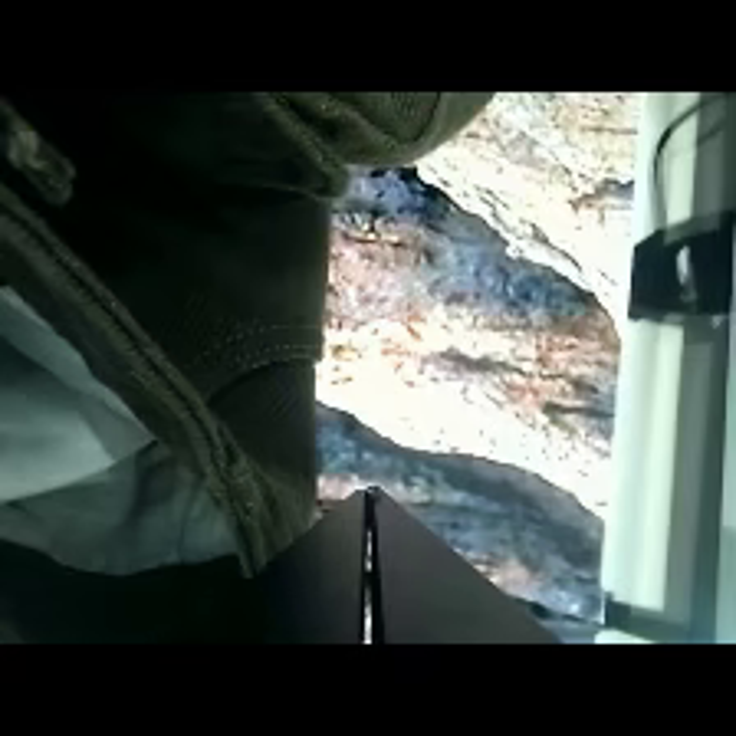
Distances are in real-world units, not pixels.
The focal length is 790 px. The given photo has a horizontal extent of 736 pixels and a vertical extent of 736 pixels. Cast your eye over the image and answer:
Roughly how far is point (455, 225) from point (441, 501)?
0.382ft

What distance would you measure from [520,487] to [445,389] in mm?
45

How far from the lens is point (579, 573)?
10.74 inches

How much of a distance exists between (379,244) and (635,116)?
0.126m

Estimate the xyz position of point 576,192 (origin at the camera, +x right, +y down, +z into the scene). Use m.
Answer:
(0.097, -0.079, 0.330)

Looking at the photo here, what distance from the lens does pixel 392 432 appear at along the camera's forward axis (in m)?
0.289

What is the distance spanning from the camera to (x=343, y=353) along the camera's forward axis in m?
0.301

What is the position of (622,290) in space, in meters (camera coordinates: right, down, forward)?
(0.111, -0.036, 0.314)

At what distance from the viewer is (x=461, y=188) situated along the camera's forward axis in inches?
13.03

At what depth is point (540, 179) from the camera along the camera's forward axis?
0.332 m

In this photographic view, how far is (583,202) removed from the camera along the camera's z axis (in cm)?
32.9

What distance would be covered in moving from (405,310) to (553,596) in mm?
118

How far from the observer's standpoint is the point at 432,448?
0.286 meters

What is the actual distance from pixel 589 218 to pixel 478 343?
0.077 metres

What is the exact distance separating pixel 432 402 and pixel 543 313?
0.059 meters

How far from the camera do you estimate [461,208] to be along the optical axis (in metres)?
0.328

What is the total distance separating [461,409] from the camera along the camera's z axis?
0.955 feet

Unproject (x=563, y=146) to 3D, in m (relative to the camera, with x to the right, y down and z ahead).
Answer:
(0.093, -0.100, 0.336)
